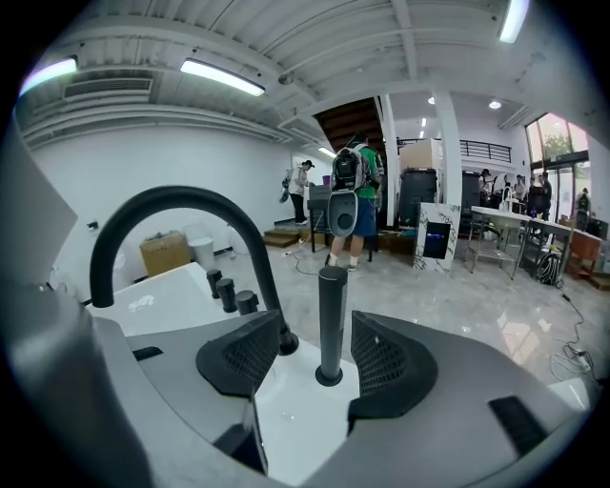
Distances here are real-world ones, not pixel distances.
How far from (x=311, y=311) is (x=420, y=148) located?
394.0 cm

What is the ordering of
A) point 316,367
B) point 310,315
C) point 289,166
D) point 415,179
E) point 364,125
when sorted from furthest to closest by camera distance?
point 289,166
point 364,125
point 415,179
point 310,315
point 316,367

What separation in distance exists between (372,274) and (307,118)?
3.21 metres

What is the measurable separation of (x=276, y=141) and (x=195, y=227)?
294.4 centimetres

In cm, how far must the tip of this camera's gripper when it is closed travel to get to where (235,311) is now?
33.7

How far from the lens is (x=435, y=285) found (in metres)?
1.20

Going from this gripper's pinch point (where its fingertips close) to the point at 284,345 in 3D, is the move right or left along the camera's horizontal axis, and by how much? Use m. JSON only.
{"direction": "left", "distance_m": 0.040}

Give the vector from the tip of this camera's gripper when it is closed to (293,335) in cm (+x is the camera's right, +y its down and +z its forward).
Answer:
(-2.6, 12.4, 14.0)

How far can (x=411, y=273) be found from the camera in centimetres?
149.6

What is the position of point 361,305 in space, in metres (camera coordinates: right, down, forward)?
(0.439, 0.533, 1.136)

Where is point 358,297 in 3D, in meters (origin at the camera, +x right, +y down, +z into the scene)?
(0.445, 0.502, 1.235)

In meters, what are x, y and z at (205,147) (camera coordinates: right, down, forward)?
(-1.997, -1.828, 2.089)

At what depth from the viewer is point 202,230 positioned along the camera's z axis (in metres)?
2.17

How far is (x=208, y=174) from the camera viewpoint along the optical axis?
2.26 meters

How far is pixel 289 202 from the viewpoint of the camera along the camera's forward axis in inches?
166.45

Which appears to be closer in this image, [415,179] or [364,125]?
[415,179]

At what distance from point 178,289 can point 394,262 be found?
7.088 feet

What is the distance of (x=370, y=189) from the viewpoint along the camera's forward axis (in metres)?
1.34

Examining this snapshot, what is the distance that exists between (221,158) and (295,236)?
7.441 feet

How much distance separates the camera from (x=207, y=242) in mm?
1934

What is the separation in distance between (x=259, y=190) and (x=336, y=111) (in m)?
2.45

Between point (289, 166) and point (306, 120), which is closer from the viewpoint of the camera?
point (306, 120)

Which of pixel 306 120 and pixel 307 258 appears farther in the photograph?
pixel 306 120

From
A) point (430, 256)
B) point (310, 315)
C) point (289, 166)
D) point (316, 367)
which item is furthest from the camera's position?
point (289, 166)

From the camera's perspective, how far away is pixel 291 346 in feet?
0.77

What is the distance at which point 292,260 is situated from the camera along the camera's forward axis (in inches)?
84.71

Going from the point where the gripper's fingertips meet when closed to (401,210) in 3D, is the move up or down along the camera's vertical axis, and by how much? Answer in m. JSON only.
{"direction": "up", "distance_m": 0.588}
